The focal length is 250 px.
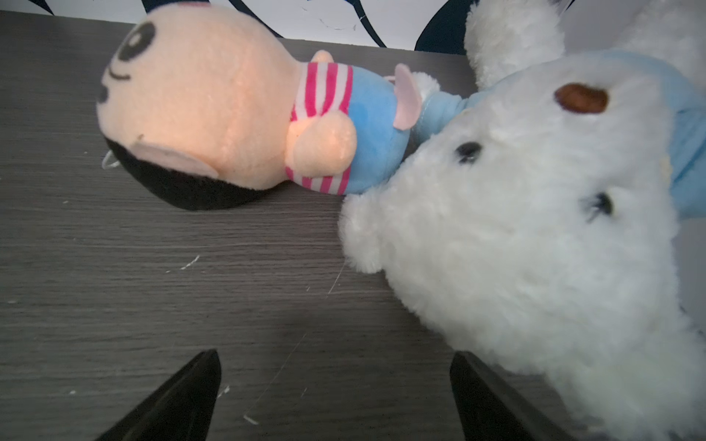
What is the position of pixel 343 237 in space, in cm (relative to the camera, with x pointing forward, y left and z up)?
(14.7, -0.2, -0.9)

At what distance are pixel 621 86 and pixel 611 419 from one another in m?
0.102

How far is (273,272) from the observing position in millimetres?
152

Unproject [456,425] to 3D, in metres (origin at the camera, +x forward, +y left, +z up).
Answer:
(0.120, -0.057, -0.092)

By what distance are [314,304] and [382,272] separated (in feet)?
0.152

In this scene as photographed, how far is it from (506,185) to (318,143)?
77mm

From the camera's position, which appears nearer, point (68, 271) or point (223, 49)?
point (223, 49)

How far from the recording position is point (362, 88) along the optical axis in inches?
5.32

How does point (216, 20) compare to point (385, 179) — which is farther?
point (385, 179)

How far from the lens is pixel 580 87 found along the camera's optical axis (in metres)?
0.089

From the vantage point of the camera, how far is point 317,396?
0.121 meters

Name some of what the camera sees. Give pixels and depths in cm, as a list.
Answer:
- boy doll (213, 115): 10.2 cm
- white plush bear (535, 229): 8.8 cm

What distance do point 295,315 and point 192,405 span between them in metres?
0.069

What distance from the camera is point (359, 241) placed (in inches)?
5.39

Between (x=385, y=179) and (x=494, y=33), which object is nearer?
(x=385, y=179)

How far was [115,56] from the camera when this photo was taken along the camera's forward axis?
0.362ft

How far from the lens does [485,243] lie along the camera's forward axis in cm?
9.3

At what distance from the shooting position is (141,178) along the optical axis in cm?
12.1
